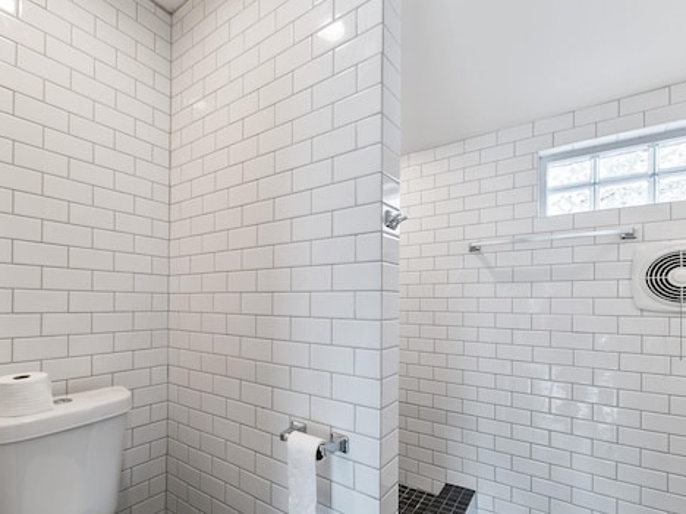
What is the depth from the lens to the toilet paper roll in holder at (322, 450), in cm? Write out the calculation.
Edges: (281, 431), (347, 453)
True size parallel to the image plane ≈ 19.3 cm
Apparent size = √((347 − 281)² + (453 − 431)²) = 70 px
Focal length ≈ 350 px
Depth = focal length × true size ÷ apparent size = 350 × 19.3 ÷ 70 = 96.5 cm
